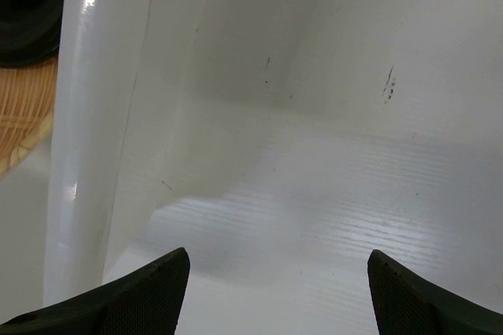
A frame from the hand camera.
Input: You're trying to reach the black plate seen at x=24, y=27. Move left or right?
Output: left
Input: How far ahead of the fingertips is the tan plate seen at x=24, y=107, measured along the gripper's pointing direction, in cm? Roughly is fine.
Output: 9 cm
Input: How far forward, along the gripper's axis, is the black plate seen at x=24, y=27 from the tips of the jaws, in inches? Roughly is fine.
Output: 4 in
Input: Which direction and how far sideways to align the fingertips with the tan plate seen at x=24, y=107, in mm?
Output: left: 143 mm
